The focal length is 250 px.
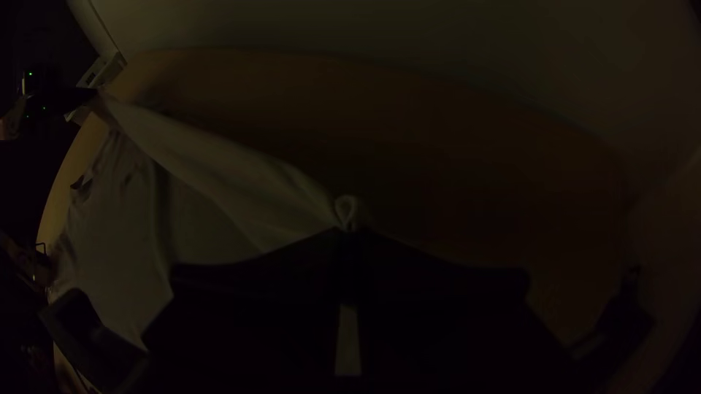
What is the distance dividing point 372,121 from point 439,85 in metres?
0.10

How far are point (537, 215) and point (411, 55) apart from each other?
0.25m

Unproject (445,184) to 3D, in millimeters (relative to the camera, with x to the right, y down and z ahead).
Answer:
(91, 17, 227)

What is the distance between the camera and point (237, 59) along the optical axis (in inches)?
14.62

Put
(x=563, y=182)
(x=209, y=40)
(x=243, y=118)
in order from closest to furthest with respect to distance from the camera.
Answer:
1. (x=563, y=182)
2. (x=243, y=118)
3. (x=209, y=40)

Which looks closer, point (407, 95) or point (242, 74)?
point (407, 95)

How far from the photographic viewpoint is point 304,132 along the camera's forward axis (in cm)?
27.4

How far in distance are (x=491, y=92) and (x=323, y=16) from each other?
252 millimetres

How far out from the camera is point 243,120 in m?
0.30

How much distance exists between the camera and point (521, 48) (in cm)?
22.1

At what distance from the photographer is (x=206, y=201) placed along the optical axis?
235 millimetres

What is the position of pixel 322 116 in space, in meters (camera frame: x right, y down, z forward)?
(-0.031, -0.057, 0.283)

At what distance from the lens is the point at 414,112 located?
27.1cm

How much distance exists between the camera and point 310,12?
310mm

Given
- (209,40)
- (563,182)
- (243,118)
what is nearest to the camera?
(563,182)

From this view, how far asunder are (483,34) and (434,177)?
182mm

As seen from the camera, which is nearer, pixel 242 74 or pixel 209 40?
pixel 242 74

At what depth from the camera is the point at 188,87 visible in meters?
0.36

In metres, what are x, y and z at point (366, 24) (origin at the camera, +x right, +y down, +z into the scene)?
(0.023, -0.190, 0.297)

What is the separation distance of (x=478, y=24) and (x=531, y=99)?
0.13 meters

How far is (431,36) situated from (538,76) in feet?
0.49

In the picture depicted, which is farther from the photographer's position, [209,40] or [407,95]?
[209,40]

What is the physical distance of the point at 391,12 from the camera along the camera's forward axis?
26.6 cm
